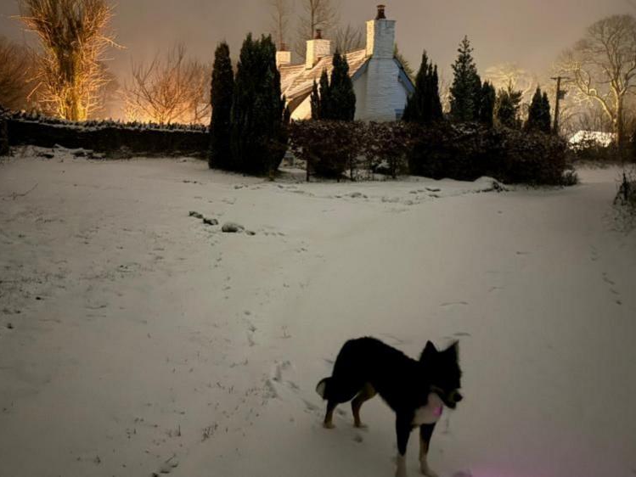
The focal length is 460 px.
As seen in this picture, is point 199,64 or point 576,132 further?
point 199,64

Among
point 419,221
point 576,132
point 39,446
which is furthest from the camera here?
point 576,132

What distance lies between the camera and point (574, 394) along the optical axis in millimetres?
4351

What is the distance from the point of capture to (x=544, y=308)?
233 inches

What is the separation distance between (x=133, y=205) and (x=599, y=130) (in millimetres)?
34991

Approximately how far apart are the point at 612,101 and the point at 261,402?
1682 inches

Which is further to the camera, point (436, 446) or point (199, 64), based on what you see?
point (199, 64)

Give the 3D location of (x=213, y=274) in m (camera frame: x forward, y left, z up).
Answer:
(6.98, 1.60, -0.55)

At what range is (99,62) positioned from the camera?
26127mm

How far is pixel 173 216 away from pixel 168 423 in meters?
6.34

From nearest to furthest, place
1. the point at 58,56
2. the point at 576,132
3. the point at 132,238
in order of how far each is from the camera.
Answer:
the point at 132,238, the point at 58,56, the point at 576,132

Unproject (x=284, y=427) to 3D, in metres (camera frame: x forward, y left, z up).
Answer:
(3.76, 0.28, -1.54)

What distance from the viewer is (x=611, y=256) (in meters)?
6.98

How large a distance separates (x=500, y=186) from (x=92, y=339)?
41.8 ft

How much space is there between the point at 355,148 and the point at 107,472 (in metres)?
13.8

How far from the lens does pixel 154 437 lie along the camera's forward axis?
3498 millimetres

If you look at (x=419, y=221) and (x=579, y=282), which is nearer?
(x=579, y=282)

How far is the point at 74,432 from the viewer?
341 cm

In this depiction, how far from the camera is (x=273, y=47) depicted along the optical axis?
17196mm

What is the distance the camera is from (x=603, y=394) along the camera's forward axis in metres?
4.35

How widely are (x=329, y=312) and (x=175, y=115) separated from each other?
2999cm

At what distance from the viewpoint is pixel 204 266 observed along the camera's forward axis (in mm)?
7229

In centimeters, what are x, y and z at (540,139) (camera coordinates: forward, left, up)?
(1555, -733, 327)
